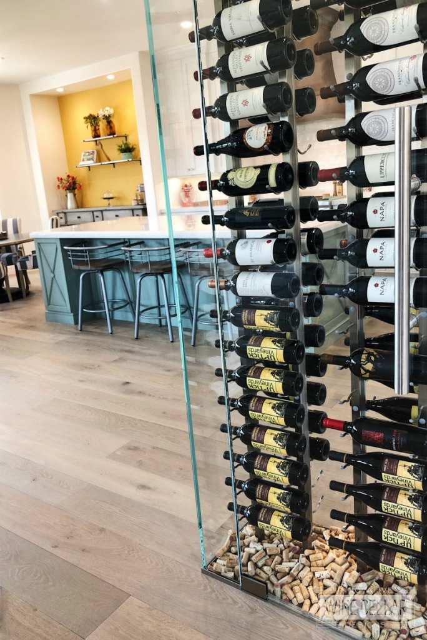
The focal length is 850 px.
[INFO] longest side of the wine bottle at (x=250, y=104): 28.0 cm
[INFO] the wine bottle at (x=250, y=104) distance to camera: 236.4 cm
